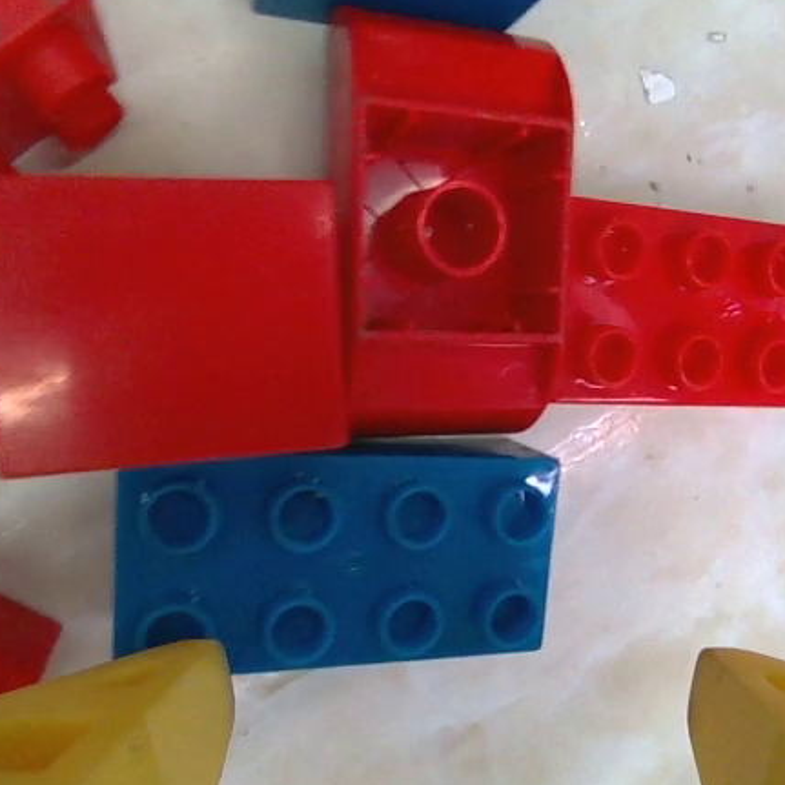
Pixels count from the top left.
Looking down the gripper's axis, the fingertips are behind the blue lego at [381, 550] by 15 millimetres.
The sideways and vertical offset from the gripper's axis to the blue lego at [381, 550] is 12 millimetres left and 10 millimetres up.
